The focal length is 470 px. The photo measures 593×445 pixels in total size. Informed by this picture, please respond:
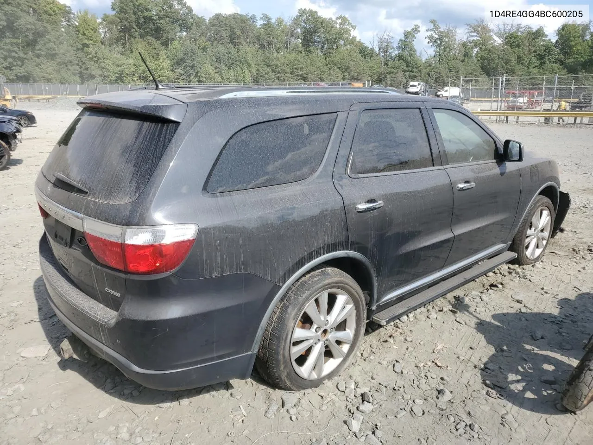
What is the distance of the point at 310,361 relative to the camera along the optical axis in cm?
284

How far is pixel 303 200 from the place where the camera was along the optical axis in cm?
265

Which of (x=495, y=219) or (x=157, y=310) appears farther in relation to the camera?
(x=495, y=219)

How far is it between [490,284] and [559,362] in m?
1.36

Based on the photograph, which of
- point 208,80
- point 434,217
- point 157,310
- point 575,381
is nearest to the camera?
point 157,310

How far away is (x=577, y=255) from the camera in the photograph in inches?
205

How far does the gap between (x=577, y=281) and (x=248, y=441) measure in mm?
3684

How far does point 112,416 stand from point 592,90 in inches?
1107

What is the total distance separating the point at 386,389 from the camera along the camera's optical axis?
117 inches

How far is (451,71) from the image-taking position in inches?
2675

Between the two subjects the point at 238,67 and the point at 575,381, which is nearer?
the point at 575,381

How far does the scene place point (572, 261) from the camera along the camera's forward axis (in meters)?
5.04

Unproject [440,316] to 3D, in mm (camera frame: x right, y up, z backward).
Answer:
(1212, -792, -3918)

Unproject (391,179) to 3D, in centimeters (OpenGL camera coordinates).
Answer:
(65, 30, -319)

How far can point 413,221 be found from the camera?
3.27 metres

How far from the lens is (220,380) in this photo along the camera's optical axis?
99.7 inches

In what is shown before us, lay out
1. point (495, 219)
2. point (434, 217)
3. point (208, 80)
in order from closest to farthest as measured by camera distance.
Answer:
1. point (434, 217)
2. point (495, 219)
3. point (208, 80)

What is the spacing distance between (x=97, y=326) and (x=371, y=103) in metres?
2.23

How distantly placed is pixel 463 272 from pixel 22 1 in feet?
303

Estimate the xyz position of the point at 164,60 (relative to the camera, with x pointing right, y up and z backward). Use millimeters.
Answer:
(-19387, 23748, -68625)

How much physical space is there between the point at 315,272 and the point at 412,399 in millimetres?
1008

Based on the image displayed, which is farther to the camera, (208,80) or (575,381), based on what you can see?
(208,80)

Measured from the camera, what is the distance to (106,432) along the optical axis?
2564 mm
